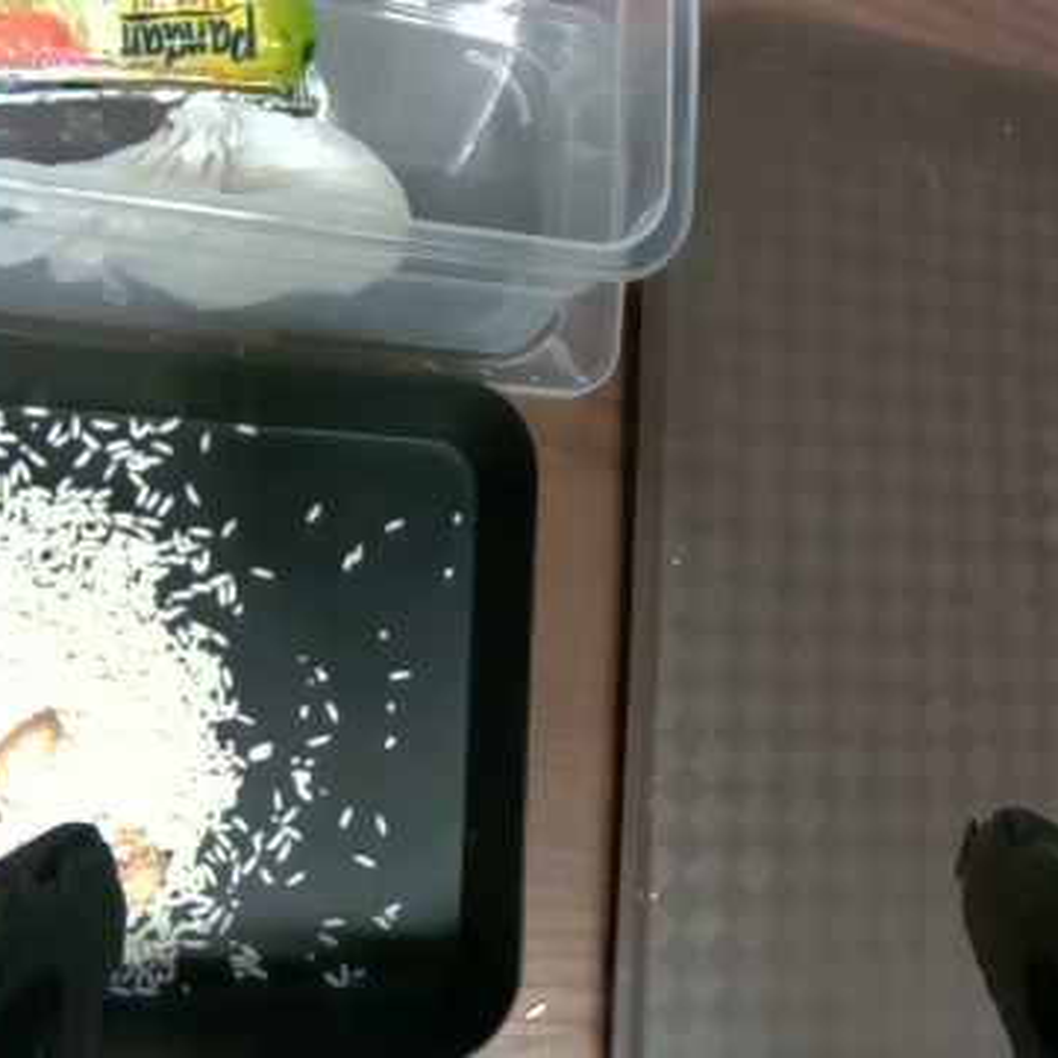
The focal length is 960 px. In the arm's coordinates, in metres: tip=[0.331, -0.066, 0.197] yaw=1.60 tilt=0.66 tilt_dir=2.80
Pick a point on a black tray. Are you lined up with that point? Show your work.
Black tray: pixel (386, 445)
Going straight down, the gripper lands at: (347, 739)
Gap right in the image ≈ 0.008 m
Gap up in the image ≈ 0.092 m
Image right, in the arm's axes = (cos(yaw), sin(yaw)) = (cos(1.60), sin(1.60)) = (-0.029, 1.000)
Image up, in the arm's axes = (-sin(yaw), cos(yaw)) = (-1.000, -0.029)
Move = gap right × image right + gap up × image up = 0.008 × (-0.029, 1.000) + 0.092 × (-1.000, -0.029) = (-0.092, 0.005) m
New position = tip + move = (0.331, -0.066) + (-0.092, 0.005) = (0.239, -0.061) m
Length of the move = √((-0.092)² + 0.005²) = 0.092 m
Lined up (within 0.02 m)? 0.092 ≥ 0.02, so no
